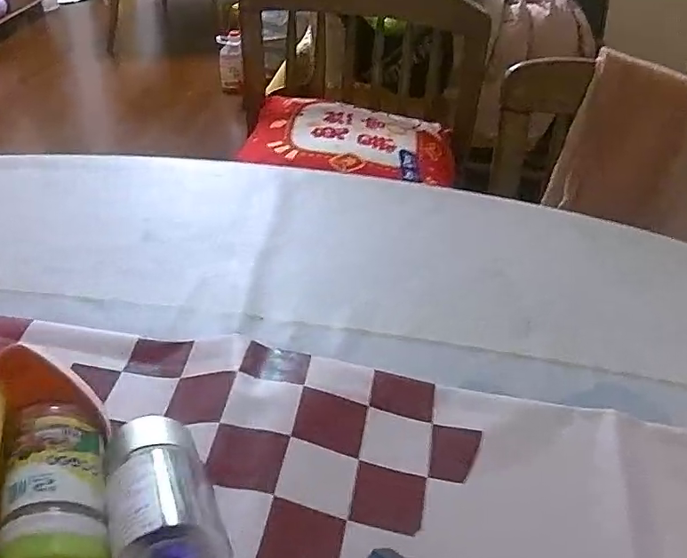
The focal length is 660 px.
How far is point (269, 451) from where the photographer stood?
27.6 cm

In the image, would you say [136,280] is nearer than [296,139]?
Yes

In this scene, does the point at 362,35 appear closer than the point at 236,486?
No

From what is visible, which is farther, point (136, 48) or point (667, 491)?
point (136, 48)

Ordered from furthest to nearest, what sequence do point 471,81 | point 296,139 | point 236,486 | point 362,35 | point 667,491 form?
point 362,35 > point 471,81 > point 296,139 > point 667,491 > point 236,486

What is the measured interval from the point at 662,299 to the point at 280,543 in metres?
0.32

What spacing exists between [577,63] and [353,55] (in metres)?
0.95

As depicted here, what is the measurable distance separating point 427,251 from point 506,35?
136.9cm

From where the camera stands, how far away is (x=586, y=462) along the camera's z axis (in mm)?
301

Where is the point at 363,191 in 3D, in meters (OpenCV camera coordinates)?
(0.016, -0.065, 0.491)

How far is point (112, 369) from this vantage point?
32.3 cm

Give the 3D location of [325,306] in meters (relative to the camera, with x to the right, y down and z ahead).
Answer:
(-0.010, 0.016, 0.379)

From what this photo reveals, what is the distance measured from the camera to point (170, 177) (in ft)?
1.62

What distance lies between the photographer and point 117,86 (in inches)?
107.82

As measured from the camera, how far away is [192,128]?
2.37 m

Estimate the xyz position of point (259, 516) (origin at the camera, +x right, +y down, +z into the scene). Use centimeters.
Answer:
(-3.2, 9.4, 25.1)

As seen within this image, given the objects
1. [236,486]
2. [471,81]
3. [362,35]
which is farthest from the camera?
[362,35]

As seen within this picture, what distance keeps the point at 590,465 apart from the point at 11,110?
282.3 cm

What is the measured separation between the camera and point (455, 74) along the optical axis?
5.385 feet

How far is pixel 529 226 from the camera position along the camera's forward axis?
1.567ft

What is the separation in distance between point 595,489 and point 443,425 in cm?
8.2

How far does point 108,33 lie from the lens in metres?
3.47

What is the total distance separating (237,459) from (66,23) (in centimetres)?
414.5
